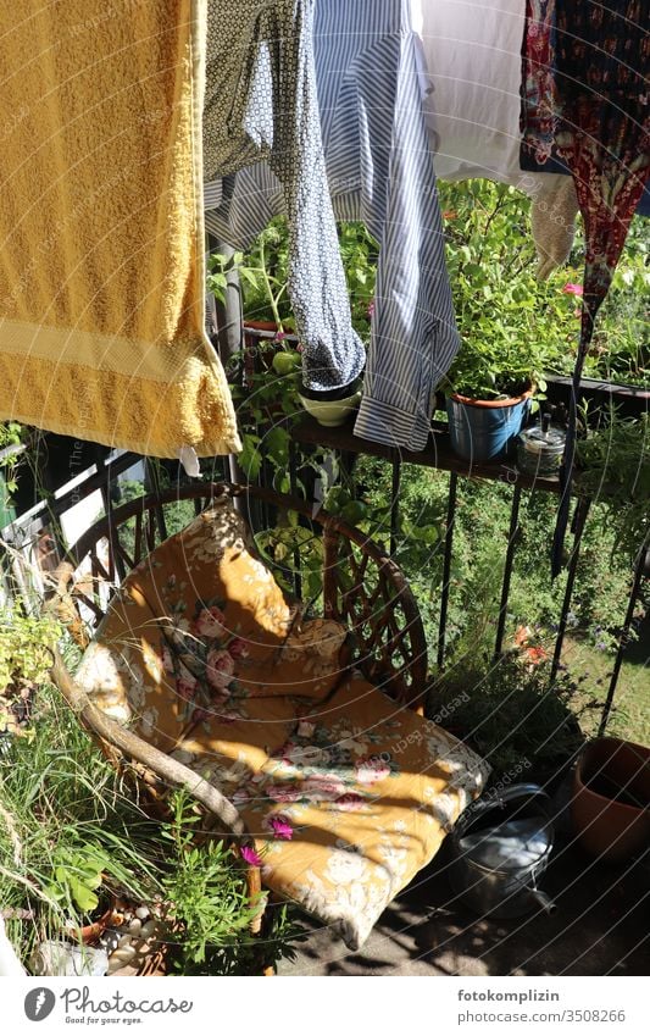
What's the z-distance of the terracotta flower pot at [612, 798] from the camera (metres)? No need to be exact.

2.4

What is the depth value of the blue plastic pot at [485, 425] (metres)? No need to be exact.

2.2

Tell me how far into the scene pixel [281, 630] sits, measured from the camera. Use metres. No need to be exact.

2.5

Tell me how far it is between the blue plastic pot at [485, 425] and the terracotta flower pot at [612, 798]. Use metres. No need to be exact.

0.8

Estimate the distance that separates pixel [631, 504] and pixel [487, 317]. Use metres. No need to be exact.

0.4

